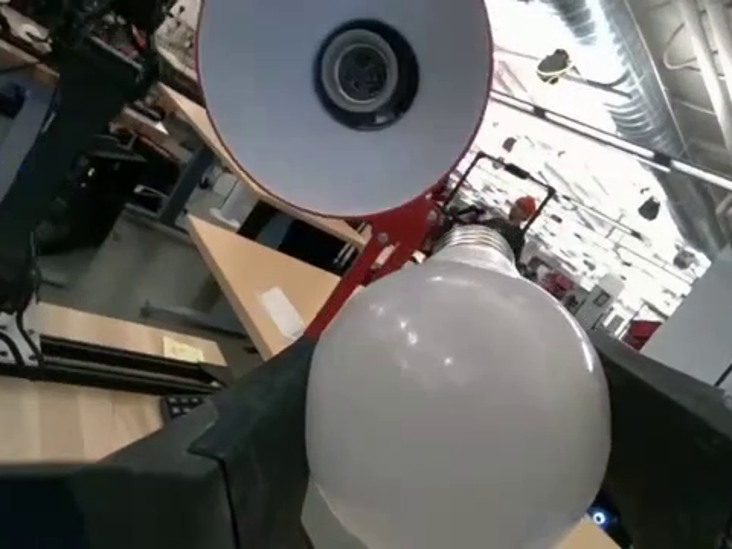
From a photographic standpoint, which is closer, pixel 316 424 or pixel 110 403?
pixel 316 424

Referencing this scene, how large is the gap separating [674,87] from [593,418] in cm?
393.4

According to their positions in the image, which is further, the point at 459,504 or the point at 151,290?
the point at 151,290

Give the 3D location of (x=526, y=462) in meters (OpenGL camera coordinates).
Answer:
(0.026, -0.030, -0.077)

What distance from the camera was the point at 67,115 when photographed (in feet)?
1.839

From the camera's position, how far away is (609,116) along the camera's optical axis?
3530mm

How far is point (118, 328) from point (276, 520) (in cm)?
86.2

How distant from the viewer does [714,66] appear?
265.3 centimetres

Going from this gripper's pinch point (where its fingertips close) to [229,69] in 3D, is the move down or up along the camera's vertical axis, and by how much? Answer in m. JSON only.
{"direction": "up", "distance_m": 0.106}

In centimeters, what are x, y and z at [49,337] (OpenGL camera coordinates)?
(-43.9, -8.8, -71.4)

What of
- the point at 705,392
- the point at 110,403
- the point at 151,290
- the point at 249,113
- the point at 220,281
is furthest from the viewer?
the point at 151,290

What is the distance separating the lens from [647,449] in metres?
0.074

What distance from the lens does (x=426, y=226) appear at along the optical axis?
11.41 inches

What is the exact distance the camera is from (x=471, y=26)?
19.0 cm

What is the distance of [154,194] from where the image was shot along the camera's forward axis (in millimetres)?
3571

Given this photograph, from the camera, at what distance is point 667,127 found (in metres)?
3.344

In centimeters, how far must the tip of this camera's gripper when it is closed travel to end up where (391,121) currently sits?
16.6

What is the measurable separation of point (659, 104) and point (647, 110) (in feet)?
0.341

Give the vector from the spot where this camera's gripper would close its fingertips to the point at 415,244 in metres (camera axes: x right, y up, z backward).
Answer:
(0.012, 0.036, -0.184)

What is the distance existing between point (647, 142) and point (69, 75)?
383.3 cm

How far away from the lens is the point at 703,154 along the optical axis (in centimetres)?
354.0

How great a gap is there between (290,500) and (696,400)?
0.067m

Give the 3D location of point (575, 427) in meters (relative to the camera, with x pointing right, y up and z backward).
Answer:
(0.034, -0.025, -0.078)

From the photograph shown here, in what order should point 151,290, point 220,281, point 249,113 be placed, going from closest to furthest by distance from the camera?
point 249,113, point 220,281, point 151,290

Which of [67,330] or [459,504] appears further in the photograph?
[67,330]

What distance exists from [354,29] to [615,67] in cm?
335.5

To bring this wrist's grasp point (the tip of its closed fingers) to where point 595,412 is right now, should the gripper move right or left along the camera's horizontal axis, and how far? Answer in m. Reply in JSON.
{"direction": "right", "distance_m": 0.021}
